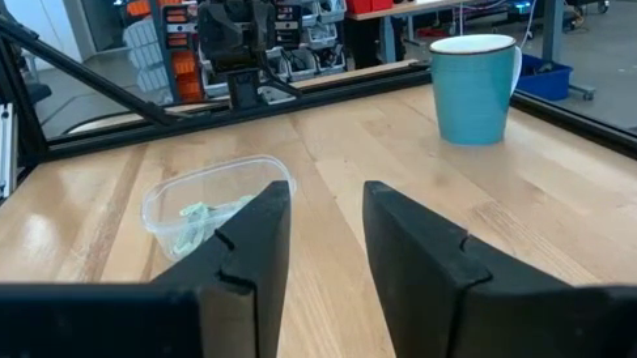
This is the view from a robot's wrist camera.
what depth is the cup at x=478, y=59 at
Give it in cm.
~46.5 cm

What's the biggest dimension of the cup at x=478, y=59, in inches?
~5.1 in

